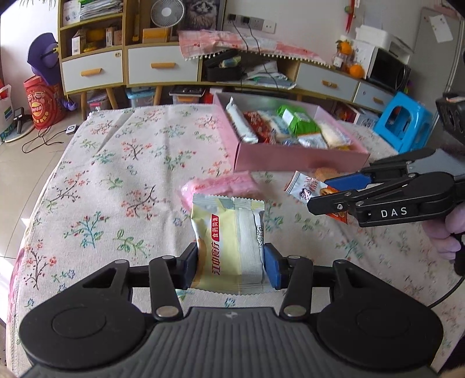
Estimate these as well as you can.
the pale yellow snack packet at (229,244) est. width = 4.5 cm
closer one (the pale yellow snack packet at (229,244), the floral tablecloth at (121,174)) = the pale yellow snack packet
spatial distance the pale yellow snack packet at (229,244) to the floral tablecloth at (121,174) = 19.2 cm
